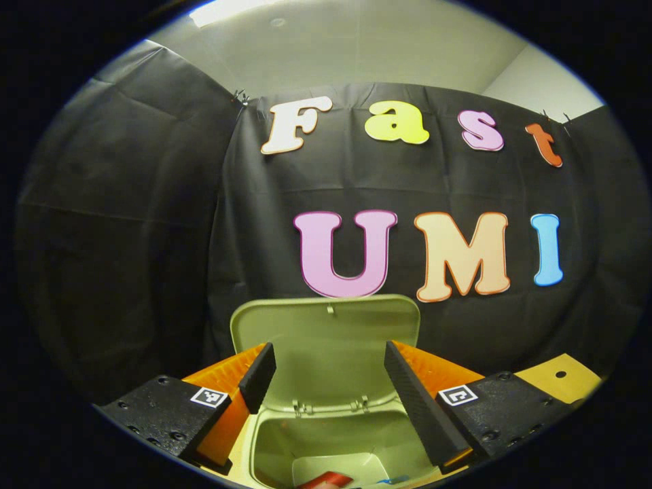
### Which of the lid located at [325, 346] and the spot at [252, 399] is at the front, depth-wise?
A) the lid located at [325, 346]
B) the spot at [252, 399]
B

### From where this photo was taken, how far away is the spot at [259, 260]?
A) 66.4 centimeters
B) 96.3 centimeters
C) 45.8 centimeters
A

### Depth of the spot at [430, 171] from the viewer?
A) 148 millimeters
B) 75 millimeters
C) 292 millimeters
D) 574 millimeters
D

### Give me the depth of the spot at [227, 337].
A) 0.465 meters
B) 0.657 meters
B

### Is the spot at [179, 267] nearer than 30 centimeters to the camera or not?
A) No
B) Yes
A

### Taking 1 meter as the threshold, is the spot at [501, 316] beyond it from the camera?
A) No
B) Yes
A

